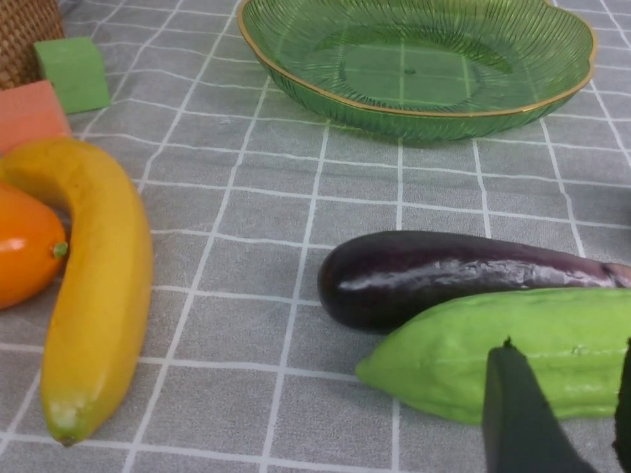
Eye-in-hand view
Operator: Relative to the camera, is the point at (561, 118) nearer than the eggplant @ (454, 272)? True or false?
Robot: false
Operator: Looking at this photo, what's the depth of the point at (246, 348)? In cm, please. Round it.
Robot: roughly 26 centimetres
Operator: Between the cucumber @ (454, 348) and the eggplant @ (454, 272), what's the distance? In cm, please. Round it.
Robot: roughly 4 centimetres
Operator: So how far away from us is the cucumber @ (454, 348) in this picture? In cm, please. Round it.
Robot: roughly 21 centimetres
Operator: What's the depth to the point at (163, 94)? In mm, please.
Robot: roughly 418 millimetres
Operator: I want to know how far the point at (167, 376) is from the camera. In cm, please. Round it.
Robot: roughly 25 centimetres
